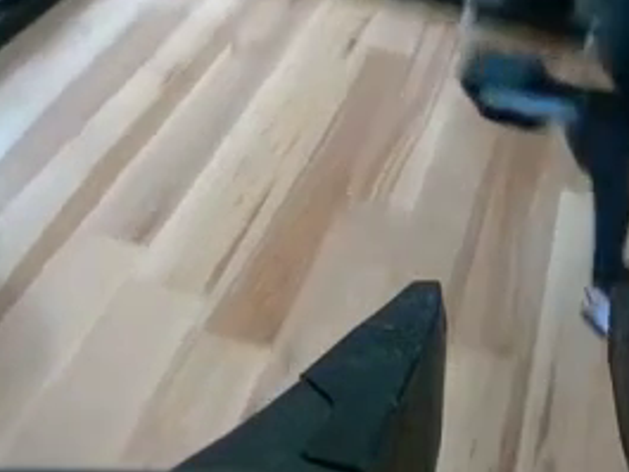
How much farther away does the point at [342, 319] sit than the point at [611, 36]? approximately 5.5 inches
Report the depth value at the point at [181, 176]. approximately 19.8 inches
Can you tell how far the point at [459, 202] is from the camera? approximately 19.1 inches
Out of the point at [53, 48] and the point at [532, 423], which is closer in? the point at [532, 423]
